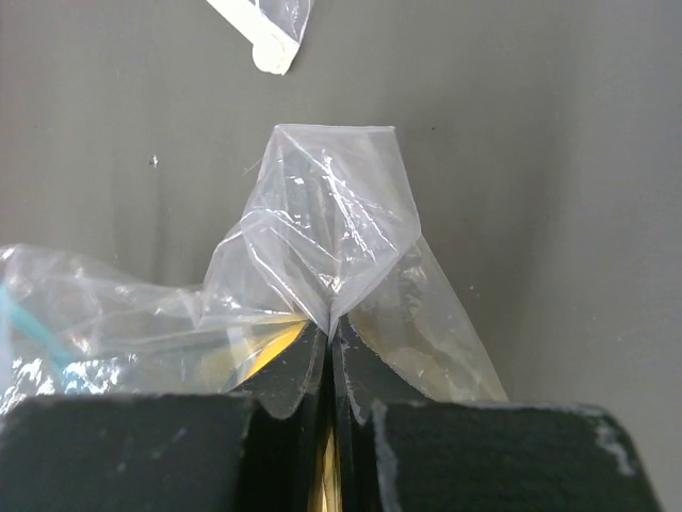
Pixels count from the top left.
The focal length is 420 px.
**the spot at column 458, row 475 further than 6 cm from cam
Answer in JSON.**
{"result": false}

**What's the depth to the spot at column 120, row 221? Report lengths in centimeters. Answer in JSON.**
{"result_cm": 25.3}

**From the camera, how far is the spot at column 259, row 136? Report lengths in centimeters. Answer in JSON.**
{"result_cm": 19.7}

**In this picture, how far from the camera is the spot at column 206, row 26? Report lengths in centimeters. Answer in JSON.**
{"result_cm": 20.3}

